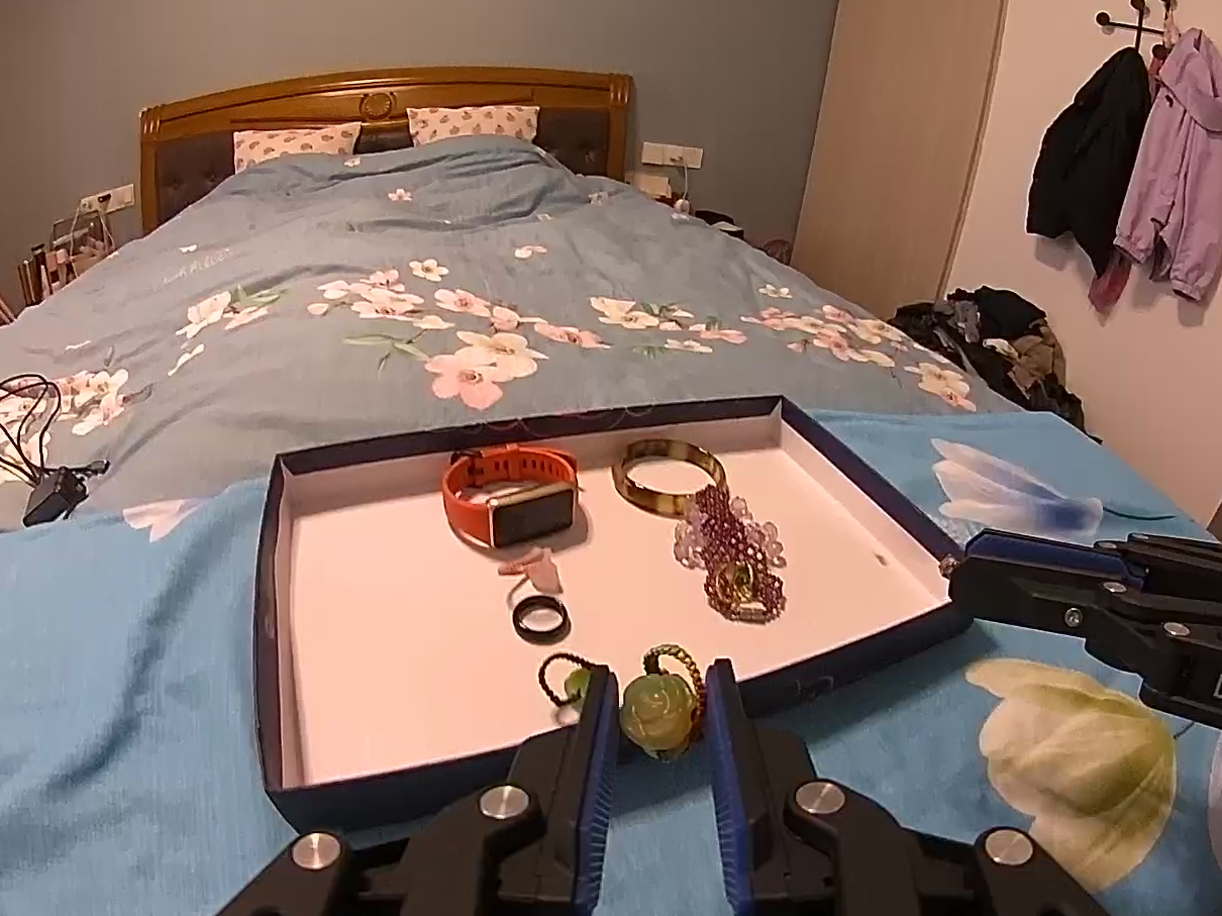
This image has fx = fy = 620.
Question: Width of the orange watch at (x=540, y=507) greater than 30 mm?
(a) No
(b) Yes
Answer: (b) Yes

